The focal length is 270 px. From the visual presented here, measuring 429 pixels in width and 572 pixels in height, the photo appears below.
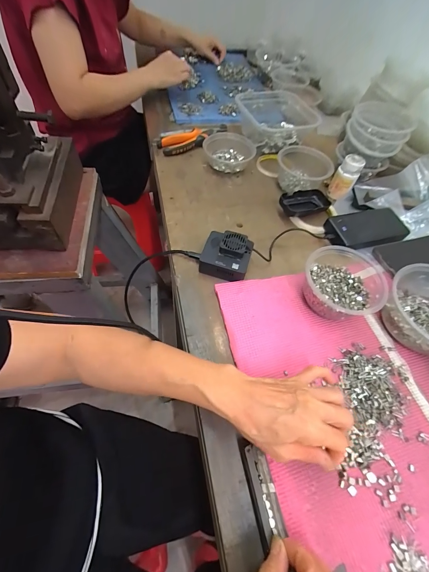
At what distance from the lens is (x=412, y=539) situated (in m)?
0.273

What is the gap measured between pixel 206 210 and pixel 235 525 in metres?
0.470

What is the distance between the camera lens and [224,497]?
28.6 cm

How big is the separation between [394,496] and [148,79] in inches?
35.22

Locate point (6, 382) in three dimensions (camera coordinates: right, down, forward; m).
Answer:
(-0.198, 0.092, 0.253)

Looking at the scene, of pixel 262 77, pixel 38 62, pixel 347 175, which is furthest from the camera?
pixel 262 77

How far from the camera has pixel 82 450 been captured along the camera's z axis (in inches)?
14.94

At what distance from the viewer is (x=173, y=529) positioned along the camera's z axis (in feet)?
1.411

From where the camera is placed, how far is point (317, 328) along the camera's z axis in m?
0.397

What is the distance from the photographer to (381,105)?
517 millimetres

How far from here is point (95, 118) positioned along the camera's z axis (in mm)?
697

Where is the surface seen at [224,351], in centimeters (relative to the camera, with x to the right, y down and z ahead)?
(1.4, 9.3, 37.8)

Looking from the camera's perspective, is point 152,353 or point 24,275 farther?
point 24,275

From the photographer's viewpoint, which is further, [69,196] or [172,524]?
[69,196]

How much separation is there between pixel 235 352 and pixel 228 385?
9.7cm

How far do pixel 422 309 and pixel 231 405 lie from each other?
355 millimetres

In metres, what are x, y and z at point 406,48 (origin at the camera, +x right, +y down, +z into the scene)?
(0.648, -0.801, 0.896)

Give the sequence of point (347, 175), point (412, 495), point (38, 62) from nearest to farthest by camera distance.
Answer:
point (412, 495) → point (347, 175) → point (38, 62)

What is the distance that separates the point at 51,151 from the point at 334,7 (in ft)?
3.121

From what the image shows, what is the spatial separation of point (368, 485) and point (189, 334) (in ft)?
0.891

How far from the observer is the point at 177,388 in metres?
0.279

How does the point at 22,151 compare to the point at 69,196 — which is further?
the point at 69,196

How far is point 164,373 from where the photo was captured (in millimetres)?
281
